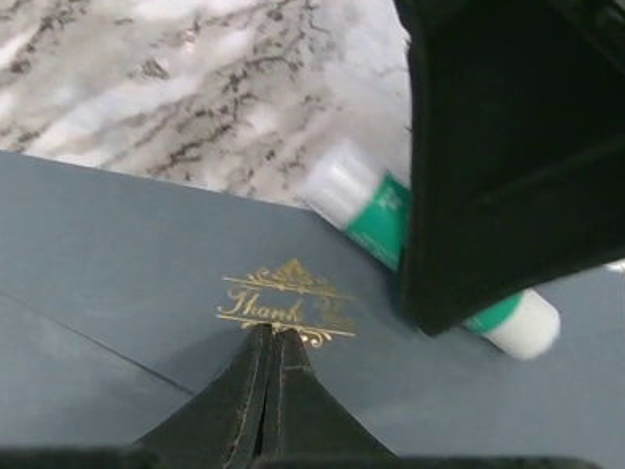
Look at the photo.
Which would the camera see as farther away: the spot at (420, 150) or the spot at (147, 191)? Return JSON.
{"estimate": "spot at (147, 191)"}
Along the viewing direction, how far away is the spot at (58, 366) (mm)? Return JSON.
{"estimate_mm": 137}
Measure the spot at (460, 99) to the spot at (128, 296), straight line. Answer in mm. Return JSON.
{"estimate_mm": 86}
Could you work out the distance between the spot at (58, 366) and the spot at (420, 150) (mm)? Return JSON.
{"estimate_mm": 92}
Tell me how far it is between the spot at (363, 182) and the spot at (514, 328). Answer in mm. Return JSON.
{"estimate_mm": 54}
The spot at (460, 99) or the spot at (514, 328), farther from camera? Return JSON.
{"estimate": "spot at (514, 328)"}
What's the z-distance of the spot at (363, 182) from the camera (mm)? Return JSON.
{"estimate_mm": 149}
